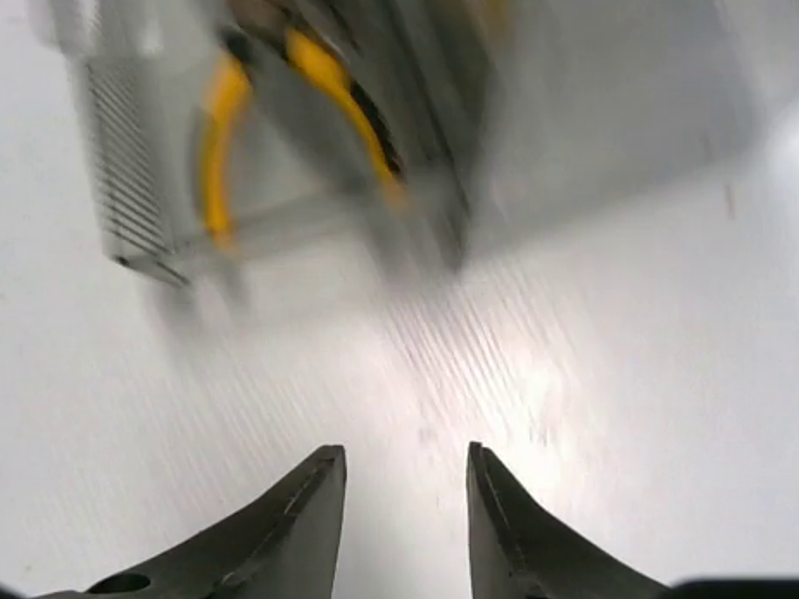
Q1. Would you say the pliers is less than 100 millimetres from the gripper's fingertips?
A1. no

